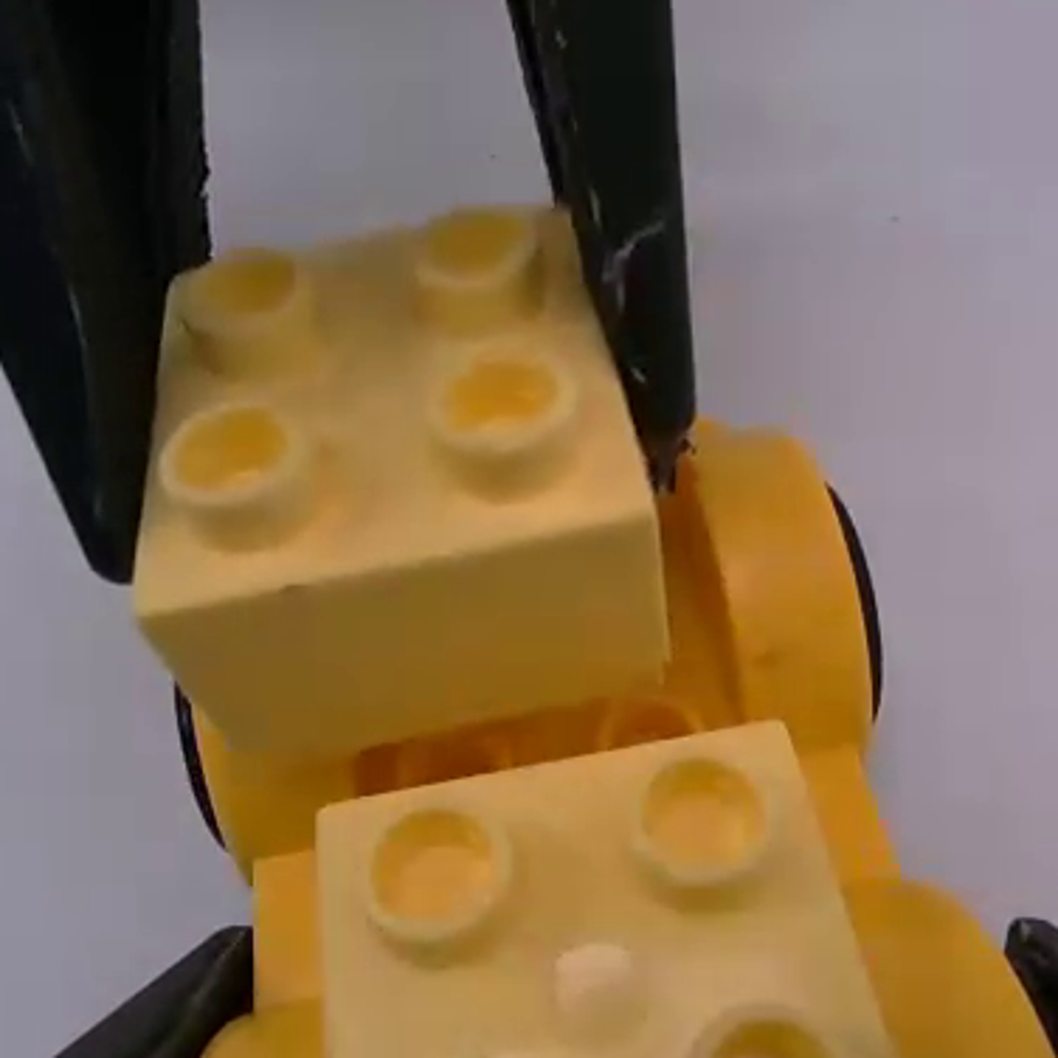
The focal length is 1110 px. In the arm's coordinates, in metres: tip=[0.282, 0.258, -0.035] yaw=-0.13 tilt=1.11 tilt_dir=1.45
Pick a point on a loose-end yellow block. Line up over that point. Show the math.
Loose-end yellow block: at (389, 502)
Where the gripper would land: (641, 988)
Error right in the picture ≈ -0.014 m
Error up in the picture ≈ 0.015 m
Picture right, in the arm's axes = (cos(yaw), sin(yaw)) = (cos(-0.13), sin(-0.13)) = (0.992, -0.130)
Picture up, in the arm's axes = (-sin(yaw), cos(yaw)) = (0.130, 0.992)
Move = error right × picture right + error up × picture up = -0.014 × (0.992, -0.130) + 0.015 × (0.130, 0.992) = (-0.012, 0.017) m
New position = tip + move = (0.282, 0.258) + (-0.012, 0.017) = (0.270, 0.275) m
Length of the move = √((-0.012)² + 0.017²) = 0.021 m
Lined up to begin with (within 0.02 m)? 0.021 ≥ 0.02, so no
